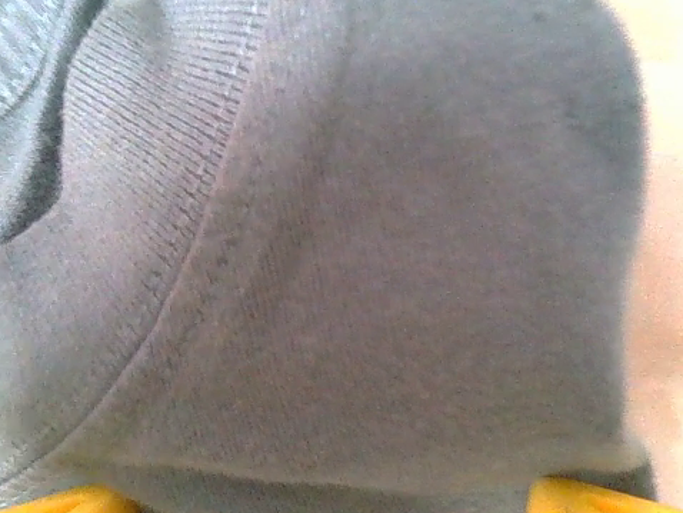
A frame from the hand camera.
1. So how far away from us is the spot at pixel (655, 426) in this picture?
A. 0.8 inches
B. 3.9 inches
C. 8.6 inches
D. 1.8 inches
B
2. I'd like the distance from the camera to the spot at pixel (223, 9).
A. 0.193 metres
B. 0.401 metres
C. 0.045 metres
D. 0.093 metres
D
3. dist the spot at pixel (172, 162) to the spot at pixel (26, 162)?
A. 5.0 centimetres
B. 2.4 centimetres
A
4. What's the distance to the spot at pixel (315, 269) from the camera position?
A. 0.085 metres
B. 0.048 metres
A
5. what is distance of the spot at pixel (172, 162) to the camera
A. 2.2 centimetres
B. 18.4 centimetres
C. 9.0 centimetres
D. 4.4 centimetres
C
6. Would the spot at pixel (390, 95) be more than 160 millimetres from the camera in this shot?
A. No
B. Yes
A
